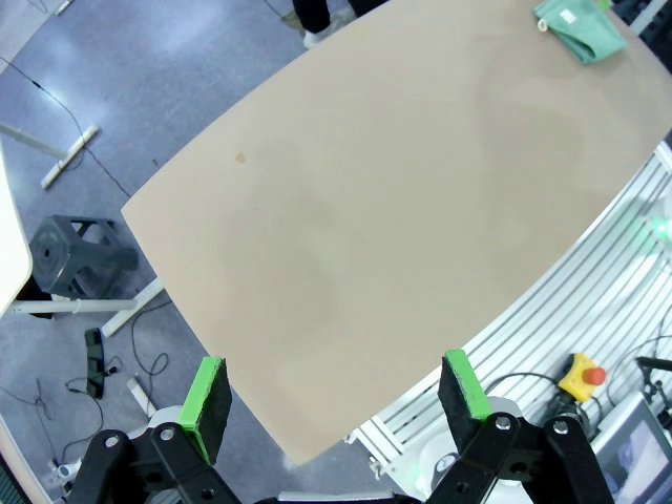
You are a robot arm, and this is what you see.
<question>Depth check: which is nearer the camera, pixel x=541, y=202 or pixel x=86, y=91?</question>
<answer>pixel x=541, y=202</answer>
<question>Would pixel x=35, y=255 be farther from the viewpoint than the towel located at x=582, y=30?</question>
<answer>yep</answer>
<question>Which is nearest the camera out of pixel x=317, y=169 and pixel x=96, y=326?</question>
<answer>pixel x=317, y=169</answer>
